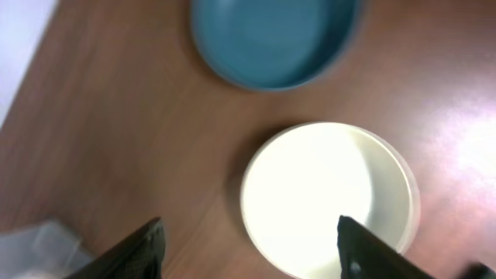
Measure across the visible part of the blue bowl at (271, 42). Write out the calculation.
True size ≈ 20.9 cm
Edges: (196, 45), (345, 45)
Apparent size = 345 − 196 = 149 px
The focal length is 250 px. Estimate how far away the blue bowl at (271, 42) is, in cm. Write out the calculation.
Distance from the camera = focal length × true size ÷ apparent size = 250 × 20.9 ÷ 149 = 35.1 cm
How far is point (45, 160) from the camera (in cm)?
44.6
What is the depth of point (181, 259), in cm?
40.4
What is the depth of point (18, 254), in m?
0.363
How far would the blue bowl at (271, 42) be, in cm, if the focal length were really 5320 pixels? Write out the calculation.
Distance from the camera = focal length × true size ÷ apparent size = 5320 × 20.9 ÷ 149 = 746.2 cm
